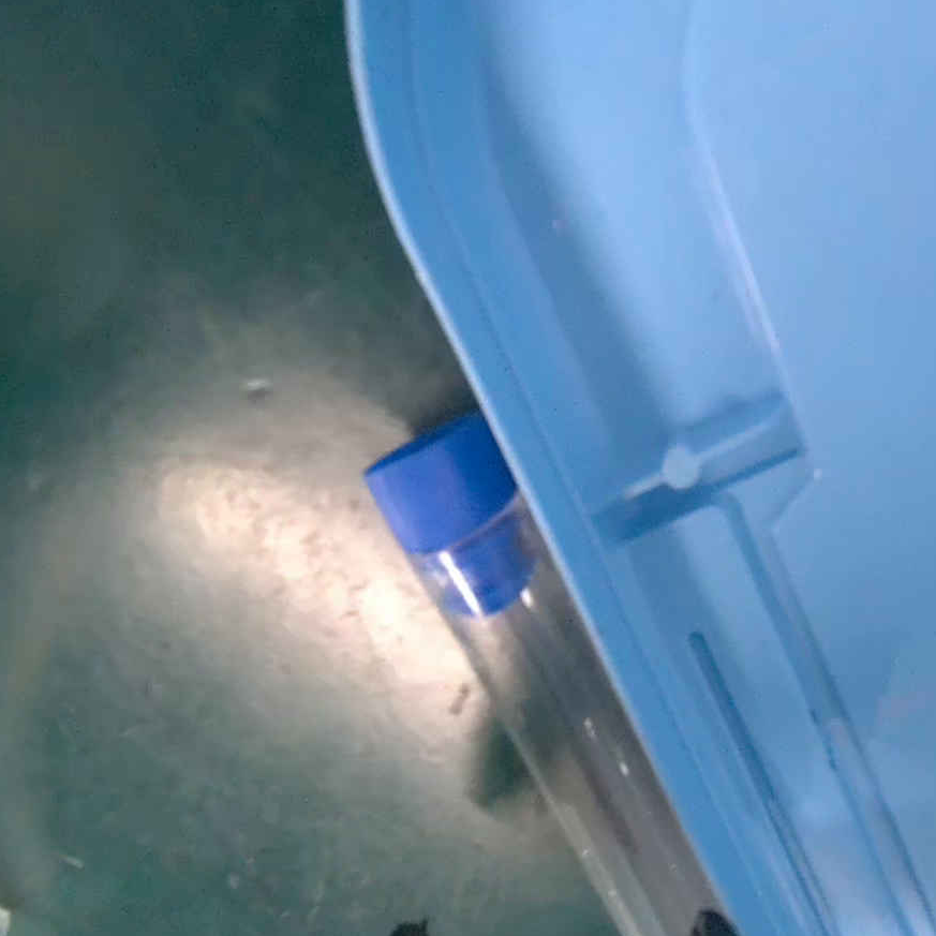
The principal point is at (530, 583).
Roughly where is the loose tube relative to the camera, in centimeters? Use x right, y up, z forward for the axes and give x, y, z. [0.2, -2.6, 10.3]
